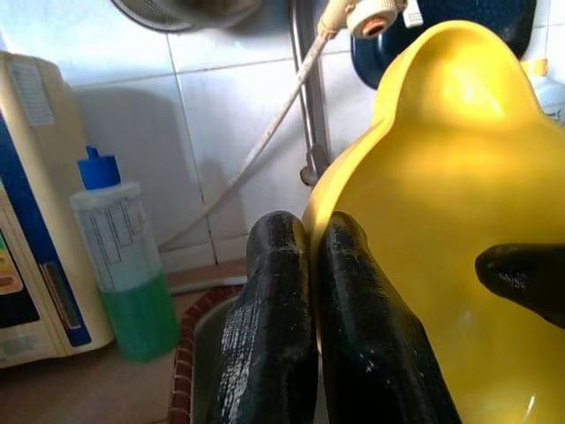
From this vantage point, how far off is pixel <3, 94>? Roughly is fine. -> 266 mm
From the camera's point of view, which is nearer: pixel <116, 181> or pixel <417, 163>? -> pixel <417, 163>
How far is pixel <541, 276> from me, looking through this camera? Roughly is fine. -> 125 mm
